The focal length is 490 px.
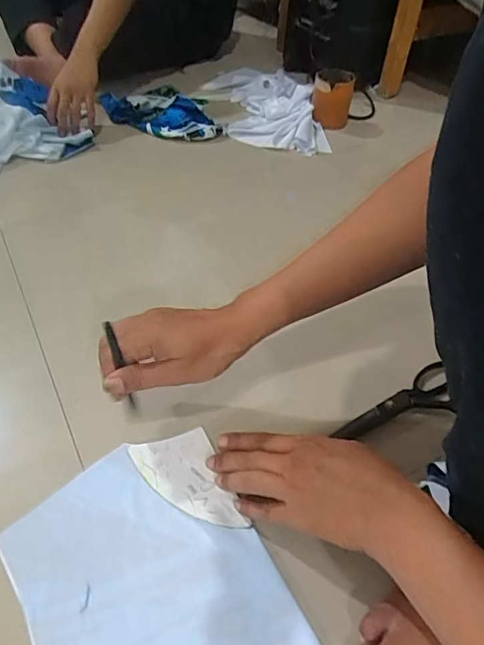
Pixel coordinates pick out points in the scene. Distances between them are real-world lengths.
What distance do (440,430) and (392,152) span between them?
0.72 meters

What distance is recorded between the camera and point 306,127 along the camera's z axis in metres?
1.02

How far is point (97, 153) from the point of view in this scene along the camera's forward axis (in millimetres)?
905

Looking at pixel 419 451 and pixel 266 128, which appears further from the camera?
pixel 266 128

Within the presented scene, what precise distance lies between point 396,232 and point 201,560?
0.33 metres

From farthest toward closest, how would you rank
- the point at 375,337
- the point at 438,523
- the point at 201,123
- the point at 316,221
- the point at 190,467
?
the point at 316,221, the point at 201,123, the point at 375,337, the point at 190,467, the point at 438,523

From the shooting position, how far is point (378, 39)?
1.22 meters

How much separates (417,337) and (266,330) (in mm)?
254

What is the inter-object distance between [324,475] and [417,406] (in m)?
0.20

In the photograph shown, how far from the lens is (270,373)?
58.0 centimetres

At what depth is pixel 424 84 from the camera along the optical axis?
1.19 metres

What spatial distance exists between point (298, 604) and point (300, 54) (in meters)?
1.20

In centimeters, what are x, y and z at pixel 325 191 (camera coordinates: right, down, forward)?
(18.0, -28.3, 104.2)

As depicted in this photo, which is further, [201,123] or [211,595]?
[201,123]

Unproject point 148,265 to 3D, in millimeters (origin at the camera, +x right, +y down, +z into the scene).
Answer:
(-186, -113, 970)

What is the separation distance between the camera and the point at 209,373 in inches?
17.83

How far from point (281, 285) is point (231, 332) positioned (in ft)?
0.21

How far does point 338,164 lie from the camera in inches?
39.87

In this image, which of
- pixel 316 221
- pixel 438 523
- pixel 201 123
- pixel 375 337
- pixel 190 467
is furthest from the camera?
pixel 316 221

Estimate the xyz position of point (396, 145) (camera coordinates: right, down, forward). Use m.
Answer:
(0.340, -0.389, 1.059)

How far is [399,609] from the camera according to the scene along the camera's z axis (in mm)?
399

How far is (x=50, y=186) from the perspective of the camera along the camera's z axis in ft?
2.70
